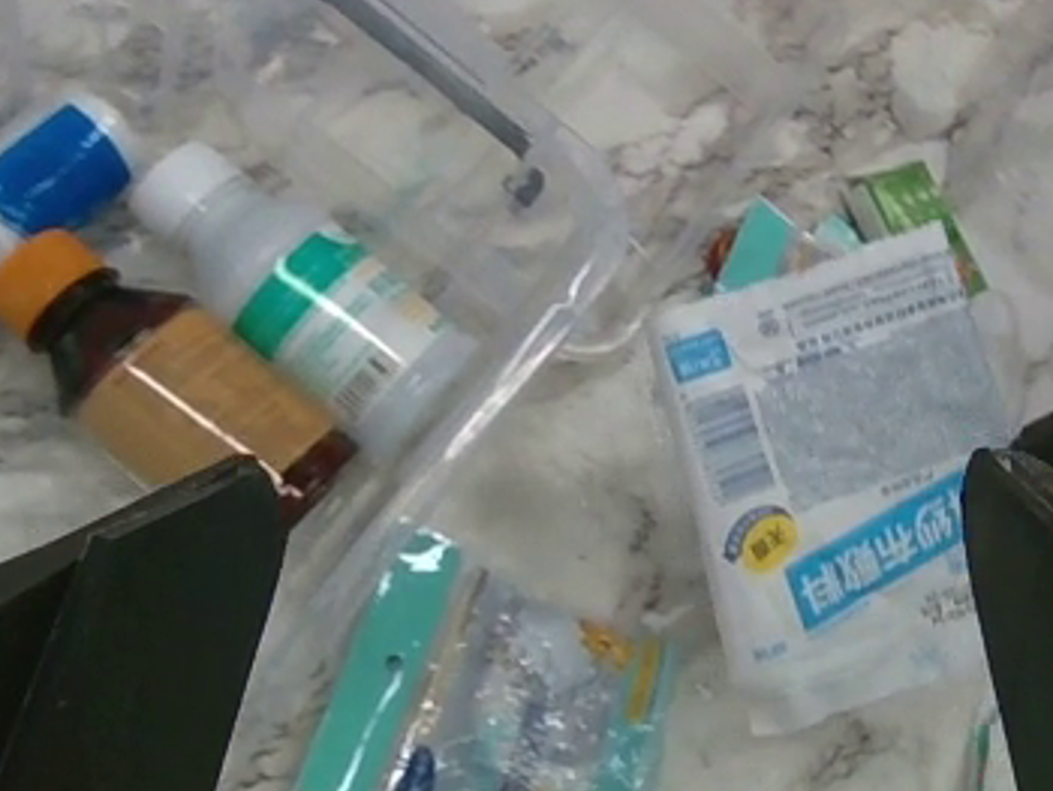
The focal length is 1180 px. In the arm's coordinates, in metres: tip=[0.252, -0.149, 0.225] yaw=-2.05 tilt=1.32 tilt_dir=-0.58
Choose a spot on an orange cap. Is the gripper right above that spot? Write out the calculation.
Orange cap: at (52, 257)
Where the gripper would land: (355, 689)
Error right in the picture ≈ -0.092 m
Error up in the picture ≈ 0.097 m
Picture right, in the arm's axes = (cos(yaw), sin(yaw)) = (cos(-2.05), sin(-2.05)) = (-0.461, -0.887)
Picture up, in the arm's axes = (-sin(yaw), cos(yaw)) = (0.887, -0.461)
Move = error right * picture right + error up * picture up = -0.092 * (-0.461, -0.887) + 0.097 * (0.887, -0.461) = (0.128, 0.037) m
Target = tip + move = (0.252, -0.149) + (0.128, 0.037) = (0.380, -0.112) m
Distance to move = sqrt(0.128^2 + 0.037^2) = 0.133 m
Lined up (within 0.02 m)? 0.133 >= 0.02, so no
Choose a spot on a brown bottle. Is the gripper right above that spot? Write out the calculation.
Brown bottle: at (160, 383)
Where the gripper would land: (355, 689)
Error right in the picture ≈ -0.061 m
Error up in the picture ≈ 0.065 m
Picture right, in the arm's axes = (cos(yaw), sin(yaw)) = (cos(-2.05), sin(-2.05)) = (-0.461, -0.887)
Picture up, in the arm's axes = (-sin(yaw), cos(yaw)) = (0.887, -0.461)
Move = error right * picture right + error up * picture up = -0.061 * (-0.461, -0.887) + 0.065 * (0.887, -0.461) = (0.086, 0.024) m
Target = tip + move = (0.252, -0.149) + (0.086, 0.024) = (0.338, -0.125) m
Distance to move = sqrt(0.086^2 + 0.024^2) = 0.089 m
Lined up (within 0.02 m)? 0.089 >= 0.02, so no
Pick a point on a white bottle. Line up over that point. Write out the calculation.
White bottle: at (299, 287)
Where the gripper would land: (355, 689)
Error right in the picture ≈ -0.032 m
Error up in the picture ≈ 0.096 m
Picture right, in the arm's axes = (cos(yaw), sin(yaw)) = (cos(-2.05), sin(-2.05)) = (-0.461, -0.887)
Picture up, in the arm's axes = (-sin(yaw), cos(yaw)) = (0.887, -0.461)
Move = error right * picture right + error up * picture up = -0.032 * (-0.461, -0.887) + 0.096 * (0.887, -0.461) = (0.100, -0.016) m
Target = tip + move = (0.252, -0.149) + (0.100, -0.016) = (0.352, -0.165) m
Distance to move = sqrt(0.100^2 + (-0.016)^2) = 0.101 m
Lined up before moving (within 0.02 m)? 0.101 >= 0.02, so no
